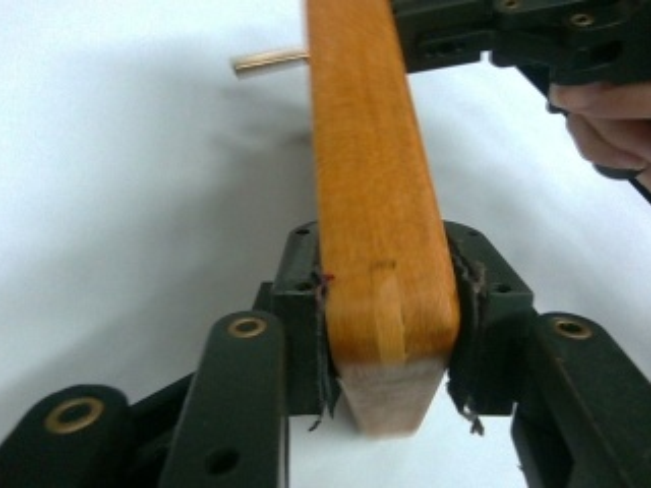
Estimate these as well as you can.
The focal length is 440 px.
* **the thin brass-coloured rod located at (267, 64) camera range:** 18.5 centimeters.
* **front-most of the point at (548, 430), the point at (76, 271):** The point at (548, 430).
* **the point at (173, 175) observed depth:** 19.5 centimeters.
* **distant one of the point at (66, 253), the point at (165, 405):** The point at (66, 253).
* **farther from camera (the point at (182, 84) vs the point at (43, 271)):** The point at (182, 84).
